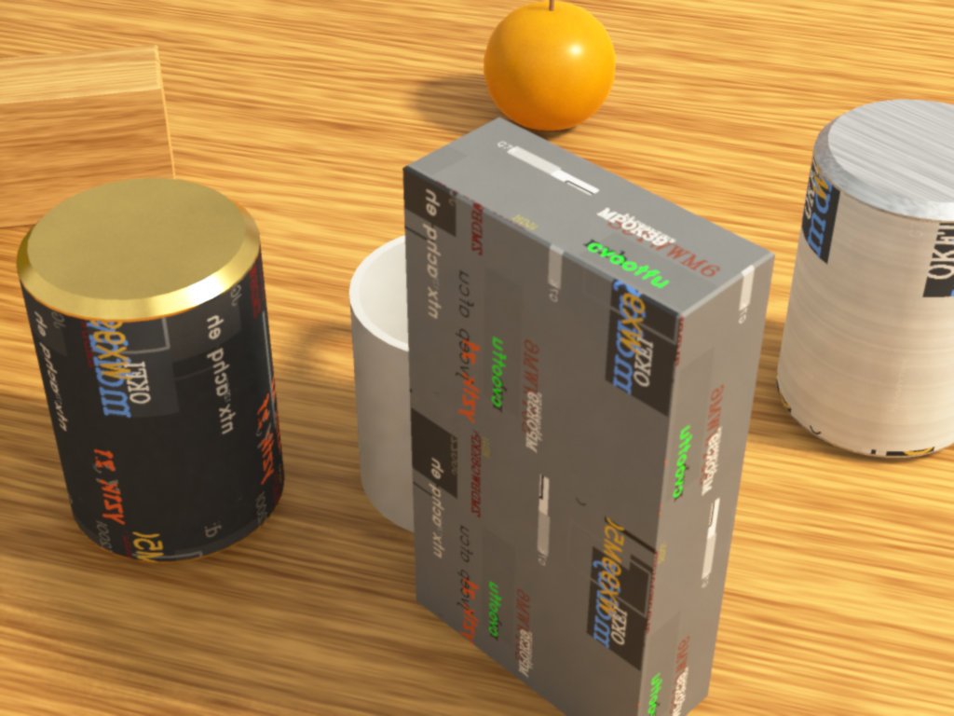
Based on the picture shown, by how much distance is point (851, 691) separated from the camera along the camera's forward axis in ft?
1.555

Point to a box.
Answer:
[576,418]

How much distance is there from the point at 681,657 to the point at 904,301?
0.149 meters

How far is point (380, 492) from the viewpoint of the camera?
52.7 cm

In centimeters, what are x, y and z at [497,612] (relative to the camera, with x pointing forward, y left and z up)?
(46.6, -0.6, -7.7)

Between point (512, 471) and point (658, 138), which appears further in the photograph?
point (658, 138)

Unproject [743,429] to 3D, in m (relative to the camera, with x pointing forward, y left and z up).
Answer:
(0.401, -0.070, -0.019)

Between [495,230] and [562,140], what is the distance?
14.01 inches

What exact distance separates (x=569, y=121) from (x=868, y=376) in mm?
237

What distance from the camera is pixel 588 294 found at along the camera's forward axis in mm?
367

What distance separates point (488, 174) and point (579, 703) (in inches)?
6.49

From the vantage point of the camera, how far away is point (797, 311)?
546 millimetres

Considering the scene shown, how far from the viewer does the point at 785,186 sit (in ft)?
2.287

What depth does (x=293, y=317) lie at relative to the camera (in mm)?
620

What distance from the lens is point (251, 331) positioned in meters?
0.477

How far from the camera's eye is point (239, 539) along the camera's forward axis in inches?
20.30

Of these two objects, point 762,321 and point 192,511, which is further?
point 192,511

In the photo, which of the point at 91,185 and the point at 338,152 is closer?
the point at 91,185
